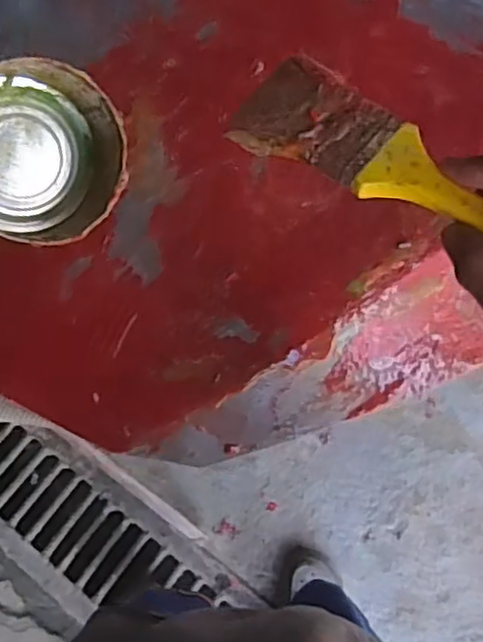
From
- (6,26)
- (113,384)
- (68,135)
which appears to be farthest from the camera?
(6,26)

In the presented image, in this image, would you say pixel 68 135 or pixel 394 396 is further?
pixel 394 396

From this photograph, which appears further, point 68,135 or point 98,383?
point 98,383

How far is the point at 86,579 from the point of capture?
1.330 metres

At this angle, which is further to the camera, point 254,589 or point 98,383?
point 254,589

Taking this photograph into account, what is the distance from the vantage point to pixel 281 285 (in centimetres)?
49.7

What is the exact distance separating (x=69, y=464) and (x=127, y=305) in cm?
99.0

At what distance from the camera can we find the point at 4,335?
19.20 inches

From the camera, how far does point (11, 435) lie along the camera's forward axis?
140.8 cm

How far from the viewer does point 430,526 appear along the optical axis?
1.377 meters

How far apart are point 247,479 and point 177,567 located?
22.4cm

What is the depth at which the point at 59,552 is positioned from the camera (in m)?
1.345

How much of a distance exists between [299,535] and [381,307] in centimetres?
95.6

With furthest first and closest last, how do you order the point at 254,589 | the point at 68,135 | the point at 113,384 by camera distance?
the point at 254,589
the point at 113,384
the point at 68,135

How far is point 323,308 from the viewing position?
0.500 metres

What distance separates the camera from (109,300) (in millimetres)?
490

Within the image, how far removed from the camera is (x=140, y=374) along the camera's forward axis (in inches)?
18.97

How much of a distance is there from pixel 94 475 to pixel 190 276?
3.219 ft

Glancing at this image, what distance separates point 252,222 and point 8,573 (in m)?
1.116

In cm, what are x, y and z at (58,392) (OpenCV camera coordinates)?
(-13.7, 5.3, 48.5)

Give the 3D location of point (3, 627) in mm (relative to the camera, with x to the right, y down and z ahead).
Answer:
(-470, 603, 1291)

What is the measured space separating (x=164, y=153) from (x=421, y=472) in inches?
42.98

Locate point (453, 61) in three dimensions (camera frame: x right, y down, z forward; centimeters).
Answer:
(18.6, -22.9, 58.1)
